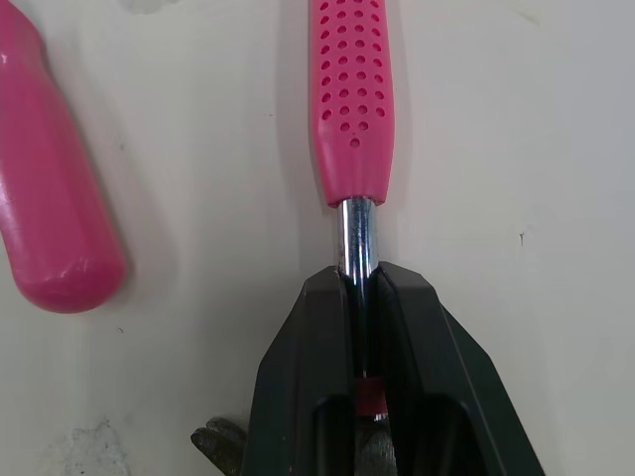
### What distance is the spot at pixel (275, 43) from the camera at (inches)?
4.7 inches or so.

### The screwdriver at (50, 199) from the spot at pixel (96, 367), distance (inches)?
That's roughly 1.7 inches.

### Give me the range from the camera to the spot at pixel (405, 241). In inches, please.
I'd say 4.2 inches.

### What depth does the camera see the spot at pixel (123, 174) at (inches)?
Roughly 4.2 inches.

